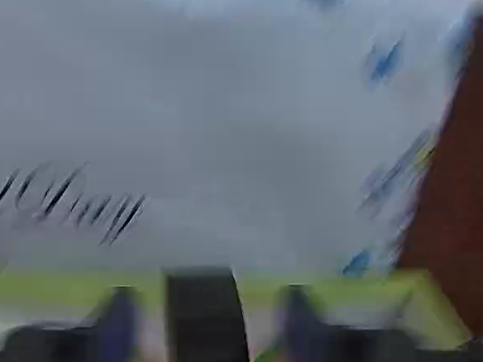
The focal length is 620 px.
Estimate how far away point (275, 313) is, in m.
0.312
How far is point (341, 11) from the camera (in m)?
0.263
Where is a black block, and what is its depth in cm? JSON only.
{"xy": [209, 342], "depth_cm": 12.4}
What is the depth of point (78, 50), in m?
0.236
